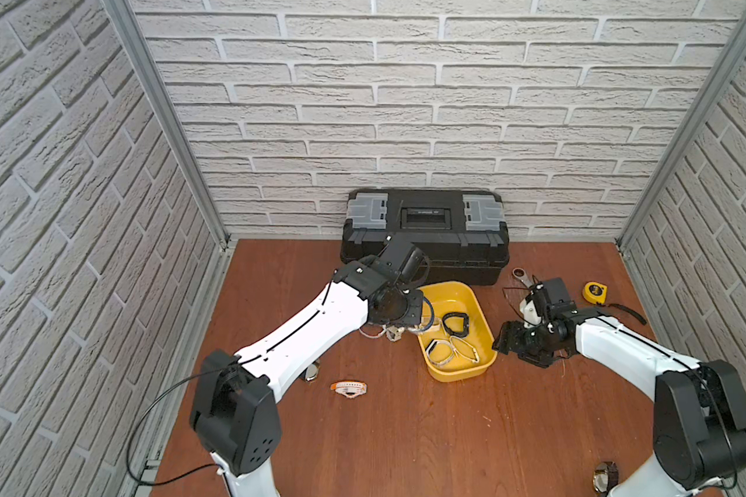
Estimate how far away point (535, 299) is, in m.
0.787
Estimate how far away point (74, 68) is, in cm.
69.8
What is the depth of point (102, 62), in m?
0.772
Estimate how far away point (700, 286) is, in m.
0.952
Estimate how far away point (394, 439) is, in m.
0.873
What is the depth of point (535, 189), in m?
1.153
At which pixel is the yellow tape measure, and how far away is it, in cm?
(596, 293), 108.5 cm
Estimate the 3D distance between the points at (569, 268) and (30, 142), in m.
1.167
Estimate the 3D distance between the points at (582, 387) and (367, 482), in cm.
51.4
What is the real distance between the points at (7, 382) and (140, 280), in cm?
33.4
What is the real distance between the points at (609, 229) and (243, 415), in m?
1.155
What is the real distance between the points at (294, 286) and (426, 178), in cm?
45.6
